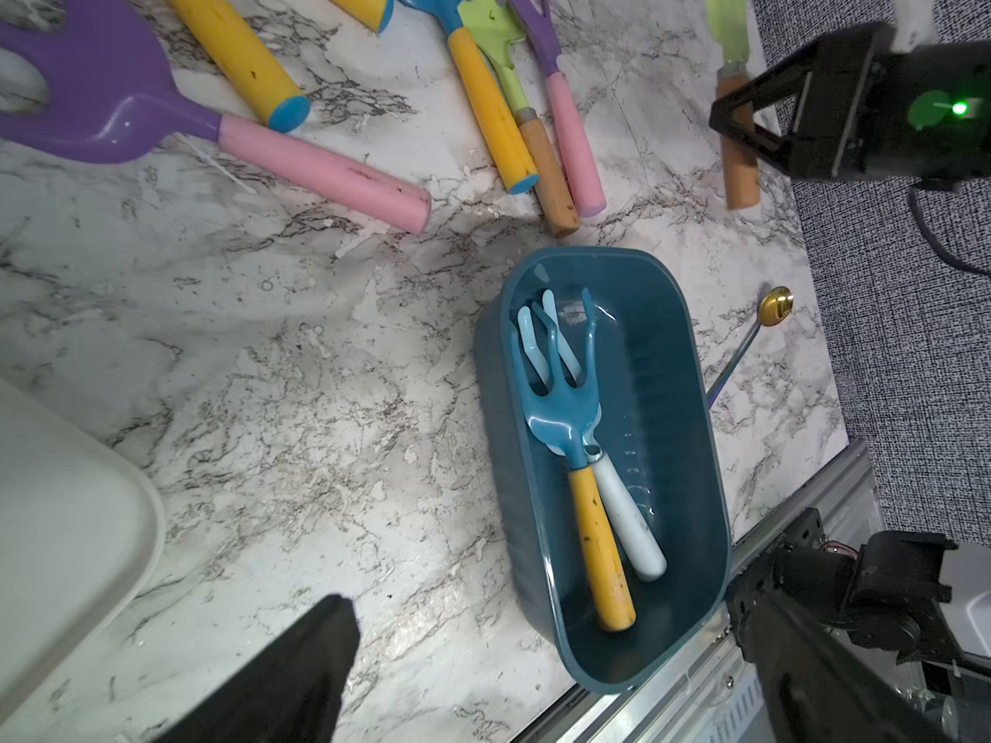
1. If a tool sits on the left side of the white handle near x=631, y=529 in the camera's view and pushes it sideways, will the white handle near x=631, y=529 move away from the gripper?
yes
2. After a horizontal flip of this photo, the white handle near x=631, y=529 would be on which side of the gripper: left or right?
left
